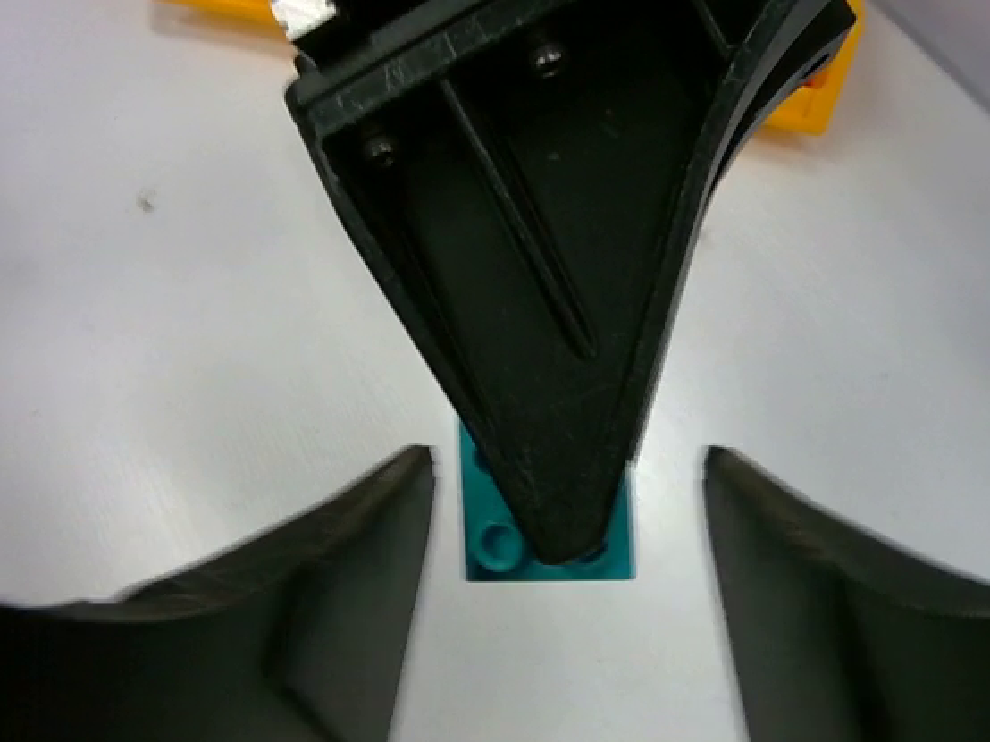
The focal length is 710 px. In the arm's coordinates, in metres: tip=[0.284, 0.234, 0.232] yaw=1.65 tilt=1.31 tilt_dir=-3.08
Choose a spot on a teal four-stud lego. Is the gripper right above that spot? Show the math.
Teal four-stud lego: pixel (497, 556)
Where the gripper would land: (565, 460)
Gap right in the image ≈ -0.013 m
Gap up in the image ≈ -0.023 m
Image right, in the arm's axes = (cos(yaw), sin(yaw)) = (cos(1.65), sin(1.65)) = (-0.079, 0.997)
Image up, in the arm's axes = (-sin(yaw), cos(yaw)) = (-0.997, -0.079)
Move = gap right · image right + gap up · image up = -0.013 · (-0.079, 0.997) + (-0.023) · (-0.997, -0.079) = (0.024, -0.011) m
Target = tip + move = (0.284, 0.234) + (0.024, -0.011) = (0.308, 0.223) m
Length of the move = √(0.024² + (-0.011)²) = 0.026 m
Lined up (within 0.02 m)? 0.026 ≥ 0.02, so no
